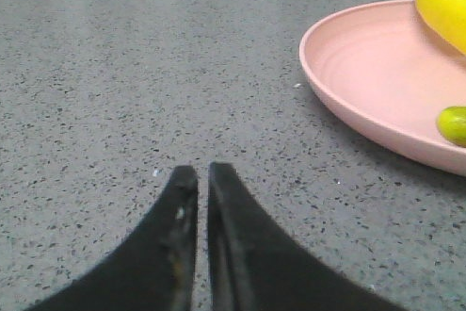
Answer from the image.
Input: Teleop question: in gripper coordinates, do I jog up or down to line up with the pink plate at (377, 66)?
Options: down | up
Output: down
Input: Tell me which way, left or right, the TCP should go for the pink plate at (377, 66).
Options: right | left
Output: right
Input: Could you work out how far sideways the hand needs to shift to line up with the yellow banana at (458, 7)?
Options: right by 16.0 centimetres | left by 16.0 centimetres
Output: right by 16.0 centimetres
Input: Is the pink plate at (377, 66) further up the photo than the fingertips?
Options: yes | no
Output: yes
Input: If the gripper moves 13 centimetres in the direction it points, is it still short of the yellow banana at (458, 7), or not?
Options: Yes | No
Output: Yes
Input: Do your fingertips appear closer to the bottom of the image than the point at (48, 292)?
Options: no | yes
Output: no
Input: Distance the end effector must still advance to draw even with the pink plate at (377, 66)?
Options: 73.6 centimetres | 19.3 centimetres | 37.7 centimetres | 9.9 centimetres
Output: 19.3 centimetres
